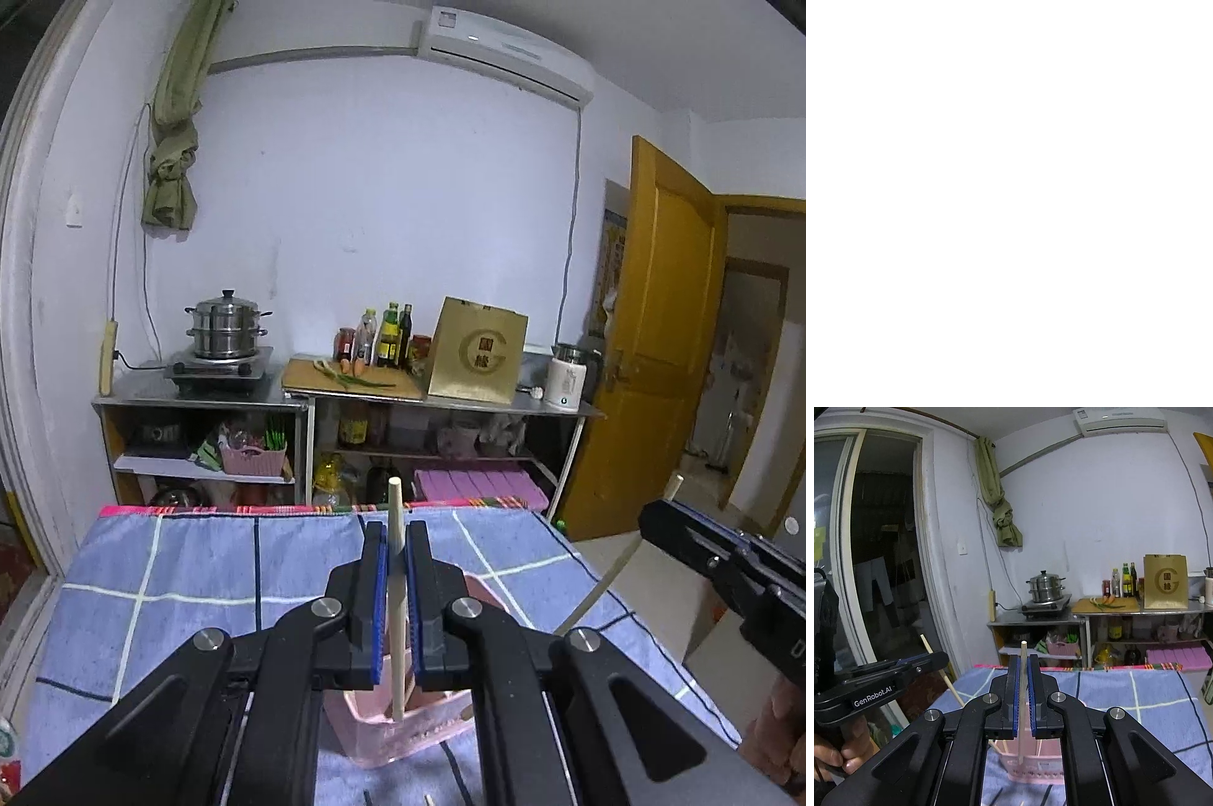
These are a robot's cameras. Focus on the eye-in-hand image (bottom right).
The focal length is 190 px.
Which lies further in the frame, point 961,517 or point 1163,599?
point 961,517

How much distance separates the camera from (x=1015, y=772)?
23.9 centimetres

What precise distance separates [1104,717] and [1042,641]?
4.449ft

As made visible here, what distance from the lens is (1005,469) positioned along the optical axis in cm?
147.4

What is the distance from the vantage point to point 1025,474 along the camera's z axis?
4.783 feet

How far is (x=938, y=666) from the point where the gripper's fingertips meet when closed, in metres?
0.10

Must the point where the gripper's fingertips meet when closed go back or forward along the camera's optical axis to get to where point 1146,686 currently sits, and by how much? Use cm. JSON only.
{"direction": "forward", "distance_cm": 26.6}

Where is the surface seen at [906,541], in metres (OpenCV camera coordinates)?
(-1.712, -1.041, 2.535)

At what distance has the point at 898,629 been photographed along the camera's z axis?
9.436 feet

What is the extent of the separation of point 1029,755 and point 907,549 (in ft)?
10.31

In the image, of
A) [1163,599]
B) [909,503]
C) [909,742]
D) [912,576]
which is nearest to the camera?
[909,742]

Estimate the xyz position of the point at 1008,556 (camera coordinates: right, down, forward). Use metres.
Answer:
(-0.050, -0.480, 1.767)

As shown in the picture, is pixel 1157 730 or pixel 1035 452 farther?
pixel 1035 452

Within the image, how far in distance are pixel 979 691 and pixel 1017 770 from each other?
1.168 feet

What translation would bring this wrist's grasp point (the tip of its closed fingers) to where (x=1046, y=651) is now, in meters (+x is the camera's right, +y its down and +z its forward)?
(0.234, 0.285, 1.203)

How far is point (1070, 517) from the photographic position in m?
1.41

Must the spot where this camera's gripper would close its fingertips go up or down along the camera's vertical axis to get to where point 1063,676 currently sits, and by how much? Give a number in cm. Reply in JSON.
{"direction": "down", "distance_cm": 17.8}

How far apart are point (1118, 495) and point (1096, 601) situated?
0.90 metres

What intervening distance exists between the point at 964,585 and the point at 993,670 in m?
0.76

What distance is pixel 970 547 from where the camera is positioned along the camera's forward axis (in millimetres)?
1340

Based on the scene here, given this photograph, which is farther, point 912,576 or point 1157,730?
point 912,576

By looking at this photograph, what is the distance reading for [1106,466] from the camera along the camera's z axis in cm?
109.9

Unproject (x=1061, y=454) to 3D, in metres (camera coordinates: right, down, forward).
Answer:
(0.401, -1.367, 1.236)

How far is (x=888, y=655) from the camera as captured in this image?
264.0 cm

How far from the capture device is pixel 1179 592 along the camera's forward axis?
0.77 metres

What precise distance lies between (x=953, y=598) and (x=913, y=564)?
1.98 m

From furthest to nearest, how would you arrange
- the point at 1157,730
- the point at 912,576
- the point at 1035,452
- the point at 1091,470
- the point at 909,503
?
the point at 912,576 → the point at 909,503 → the point at 1035,452 → the point at 1091,470 → the point at 1157,730
